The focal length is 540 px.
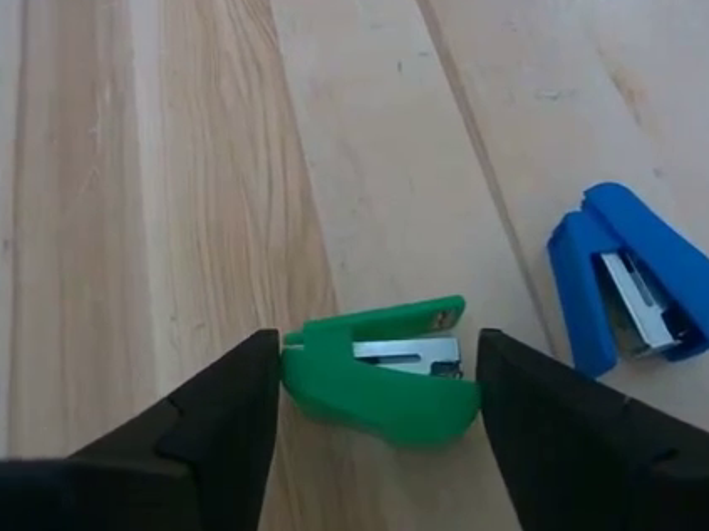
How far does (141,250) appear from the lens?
0.133m

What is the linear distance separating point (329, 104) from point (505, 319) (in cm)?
7.4

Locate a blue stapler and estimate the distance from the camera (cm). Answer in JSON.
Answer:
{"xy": [636, 275], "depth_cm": 11.3}

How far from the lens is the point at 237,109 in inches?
5.88

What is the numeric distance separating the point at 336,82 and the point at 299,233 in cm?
4.8

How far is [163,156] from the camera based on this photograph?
144mm

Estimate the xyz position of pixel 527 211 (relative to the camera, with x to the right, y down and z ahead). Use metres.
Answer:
(0.042, -0.013, 0.135)

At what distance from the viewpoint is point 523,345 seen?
3.85 inches

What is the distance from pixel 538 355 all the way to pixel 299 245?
63 millimetres

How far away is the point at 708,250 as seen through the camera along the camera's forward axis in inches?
5.12

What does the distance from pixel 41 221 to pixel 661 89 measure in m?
0.169

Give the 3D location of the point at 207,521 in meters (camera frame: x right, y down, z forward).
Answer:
(-0.017, 0.029, 0.061)

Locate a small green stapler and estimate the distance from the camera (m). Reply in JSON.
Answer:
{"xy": [384, 369], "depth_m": 0.101}

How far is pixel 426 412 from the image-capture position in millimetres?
99

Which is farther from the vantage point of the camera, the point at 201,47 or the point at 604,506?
the point at 201,47

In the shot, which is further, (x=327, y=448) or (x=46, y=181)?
(x=46, y=181)

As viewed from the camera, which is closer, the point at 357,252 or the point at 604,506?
the point at 604,506

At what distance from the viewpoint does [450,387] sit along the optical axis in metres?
0.100

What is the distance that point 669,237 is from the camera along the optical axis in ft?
0.370
